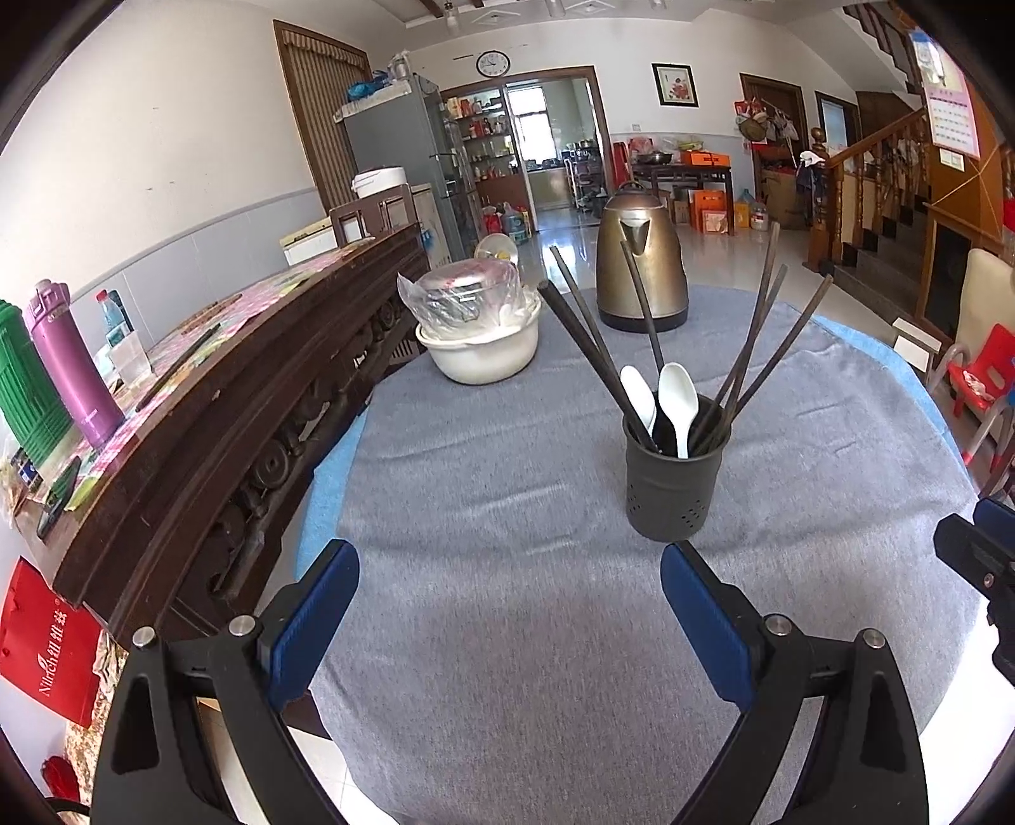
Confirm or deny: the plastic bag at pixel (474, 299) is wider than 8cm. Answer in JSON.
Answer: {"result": true}
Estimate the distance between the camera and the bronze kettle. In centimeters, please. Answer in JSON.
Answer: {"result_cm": 47.7}
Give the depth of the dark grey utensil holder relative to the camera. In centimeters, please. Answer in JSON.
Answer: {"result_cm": 26.1}
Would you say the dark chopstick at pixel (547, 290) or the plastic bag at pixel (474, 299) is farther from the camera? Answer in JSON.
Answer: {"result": "plastic bag"}
